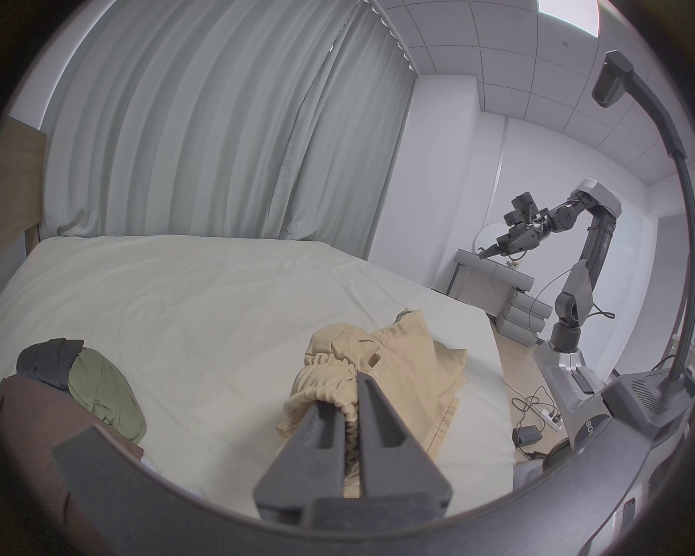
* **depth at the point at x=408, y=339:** 0.29 m
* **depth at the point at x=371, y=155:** 1.68 m
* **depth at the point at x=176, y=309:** 0.31 m
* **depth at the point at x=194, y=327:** 0.30 m
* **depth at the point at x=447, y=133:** 1.66 m
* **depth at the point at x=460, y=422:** 0.26 m
